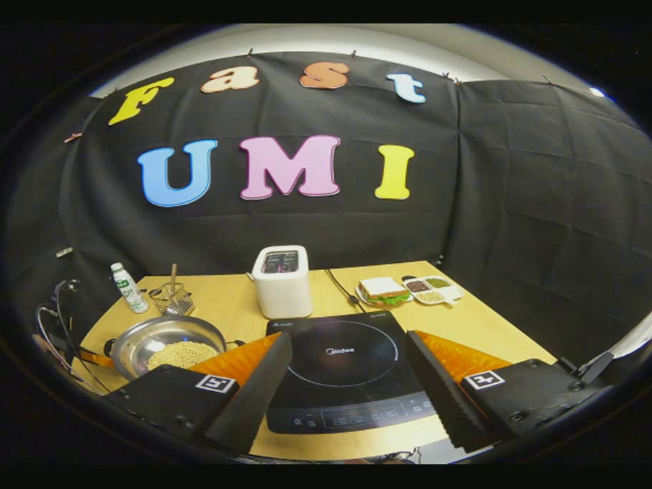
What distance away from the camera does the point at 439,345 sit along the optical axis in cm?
10.3

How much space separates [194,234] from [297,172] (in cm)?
52.2

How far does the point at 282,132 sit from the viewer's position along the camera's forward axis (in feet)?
2.403

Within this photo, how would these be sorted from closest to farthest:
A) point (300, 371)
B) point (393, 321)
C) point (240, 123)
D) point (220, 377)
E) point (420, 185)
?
point (220, 377), point (300, 371), point (393, 321), point (240, 123), point (420, 185)

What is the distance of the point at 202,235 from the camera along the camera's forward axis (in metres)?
0.815

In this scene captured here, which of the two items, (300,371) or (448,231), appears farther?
(448,231)

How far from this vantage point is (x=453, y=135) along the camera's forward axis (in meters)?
0.834

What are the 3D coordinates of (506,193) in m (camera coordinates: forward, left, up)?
(0.700, -0.811, 0.297)

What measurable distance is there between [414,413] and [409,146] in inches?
40.93

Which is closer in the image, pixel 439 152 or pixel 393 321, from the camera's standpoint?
pixel 393 321

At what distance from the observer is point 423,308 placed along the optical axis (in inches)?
20.56

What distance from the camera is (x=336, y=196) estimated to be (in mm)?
859

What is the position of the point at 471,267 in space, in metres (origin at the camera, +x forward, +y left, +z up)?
(0.931, -0.745, -0.120)

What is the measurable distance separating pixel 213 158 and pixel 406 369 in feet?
3.180

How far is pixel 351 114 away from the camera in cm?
74.1

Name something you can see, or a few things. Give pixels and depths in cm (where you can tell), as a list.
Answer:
- cooktop [344, 363]: 30.9 cm
- sandwich plate [383, 291]: 55.2 cm
- small divided dish [432, 289]: 60.4 cm
- pot [161, 338]
- white toaster [283, 281]: 44.4 cm

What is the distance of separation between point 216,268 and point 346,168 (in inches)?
28.80

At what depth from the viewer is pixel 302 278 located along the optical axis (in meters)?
0.459
